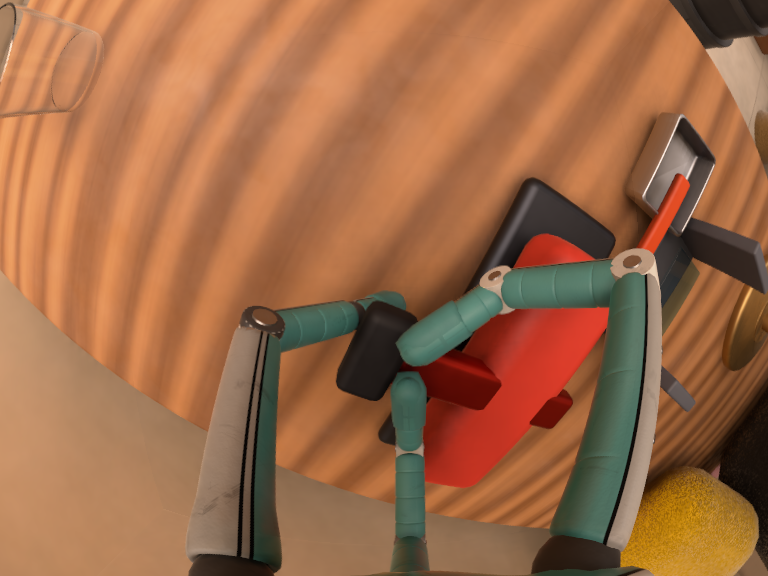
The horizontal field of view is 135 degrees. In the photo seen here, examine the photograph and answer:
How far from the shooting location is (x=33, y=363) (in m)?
0.214

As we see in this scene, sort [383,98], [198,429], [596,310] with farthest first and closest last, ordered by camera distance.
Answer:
[198,429] → [383,98] → [596,310]

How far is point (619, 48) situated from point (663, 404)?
0.348m

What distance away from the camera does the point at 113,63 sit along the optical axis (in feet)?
0.419

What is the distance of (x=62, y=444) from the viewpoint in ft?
0.605

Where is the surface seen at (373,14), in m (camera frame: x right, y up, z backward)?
(-0.006, 0.148, -0.133)

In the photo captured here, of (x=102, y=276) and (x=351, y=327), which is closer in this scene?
(x=351, y=327)

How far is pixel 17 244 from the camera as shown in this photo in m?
0.168

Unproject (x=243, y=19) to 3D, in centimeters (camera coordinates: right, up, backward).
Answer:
(-8.0, 15.3, -12.9)

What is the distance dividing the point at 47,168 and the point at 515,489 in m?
0.532

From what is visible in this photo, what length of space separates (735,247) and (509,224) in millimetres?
156

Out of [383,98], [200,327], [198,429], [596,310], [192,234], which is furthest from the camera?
[198,429]

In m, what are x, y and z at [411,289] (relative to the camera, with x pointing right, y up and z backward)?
(0.016, -0.001, -0.194)

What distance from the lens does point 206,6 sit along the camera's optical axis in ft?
0.402

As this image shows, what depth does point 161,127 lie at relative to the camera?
0.493 ft

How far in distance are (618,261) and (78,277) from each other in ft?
1.093

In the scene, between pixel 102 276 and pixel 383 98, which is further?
pixel 102 276

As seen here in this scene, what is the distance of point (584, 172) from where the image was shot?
167 mm

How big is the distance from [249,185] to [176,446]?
11.98 inches

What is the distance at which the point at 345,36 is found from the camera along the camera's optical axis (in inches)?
5.44

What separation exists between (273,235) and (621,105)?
0.237 metres

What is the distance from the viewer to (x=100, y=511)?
16.6cm
